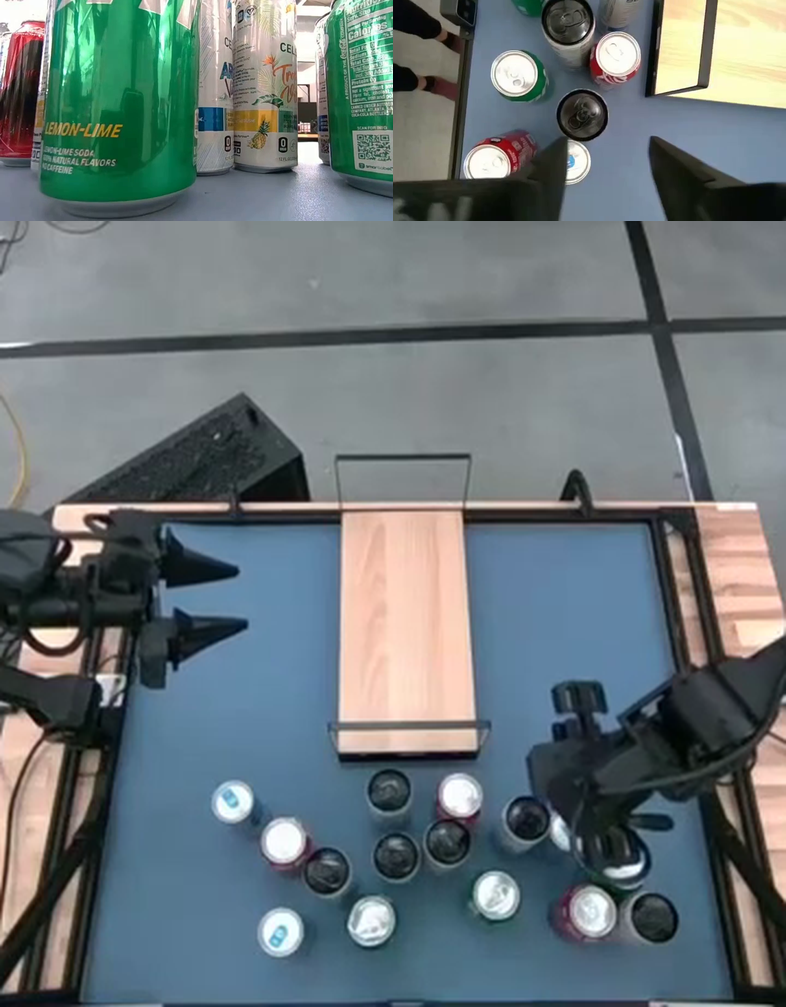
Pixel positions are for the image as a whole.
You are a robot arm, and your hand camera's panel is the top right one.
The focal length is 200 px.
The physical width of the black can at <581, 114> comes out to 5.2 cm.
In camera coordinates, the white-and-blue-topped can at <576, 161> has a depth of 21.3 cm.
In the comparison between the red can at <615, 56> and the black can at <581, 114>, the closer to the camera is the black can.
